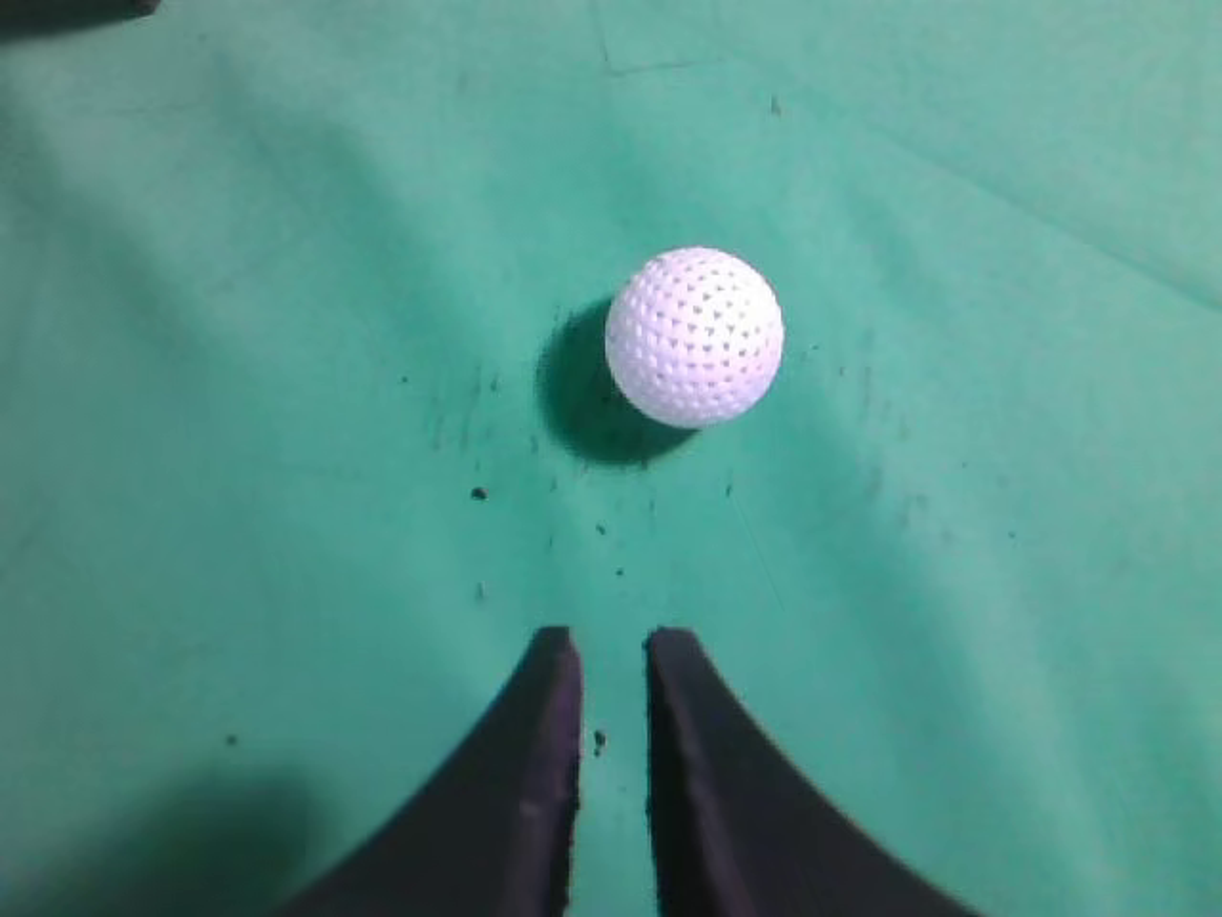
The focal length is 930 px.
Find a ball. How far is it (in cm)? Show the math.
Pixel: (697, 335)
Edges: (630, 403), (758, 275)
Size in the image = sqrt((758 - 630)^2 + (403 - 275)^2) = 181 px
Real size: about 4.1 cm
Distance = focal length * real size / size in the image = 930 * 4.1 / 181 = 21.1 cm
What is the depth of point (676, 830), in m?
0.086
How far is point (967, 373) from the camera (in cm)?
23.7
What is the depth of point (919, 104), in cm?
24.2
